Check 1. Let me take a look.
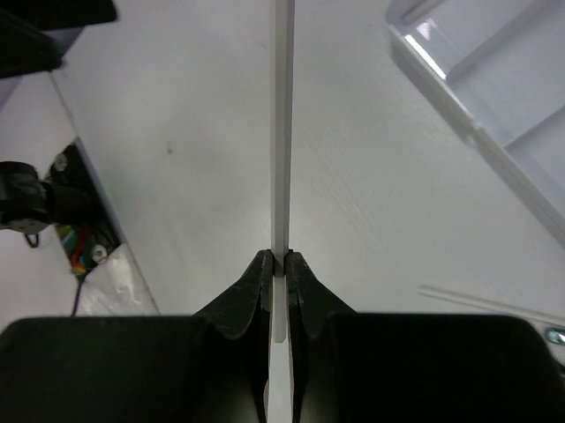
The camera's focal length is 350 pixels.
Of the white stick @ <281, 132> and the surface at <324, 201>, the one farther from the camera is the surface at <324, 201>.
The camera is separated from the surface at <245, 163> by 42.7 cm.
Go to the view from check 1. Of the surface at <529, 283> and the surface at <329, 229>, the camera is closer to the surface at <529, 283>.
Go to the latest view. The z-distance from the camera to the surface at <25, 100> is 62.6 cm.
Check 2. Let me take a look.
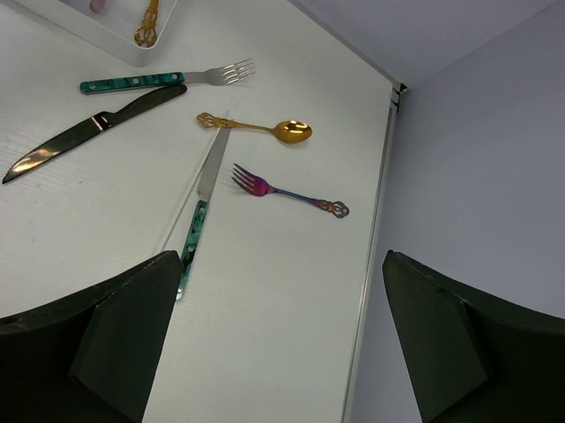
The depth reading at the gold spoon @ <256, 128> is 46.8 cm.
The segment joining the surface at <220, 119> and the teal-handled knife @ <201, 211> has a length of 12.5 cm.
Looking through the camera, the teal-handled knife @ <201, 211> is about 40.1 cm away.
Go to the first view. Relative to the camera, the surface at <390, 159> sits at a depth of 35.4 cm.
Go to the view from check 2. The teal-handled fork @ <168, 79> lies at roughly 40.8 cm from the camera.
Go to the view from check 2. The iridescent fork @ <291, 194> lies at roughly 47.5 cm from the camera.
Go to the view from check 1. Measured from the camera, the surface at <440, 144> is 33.4 cm away.
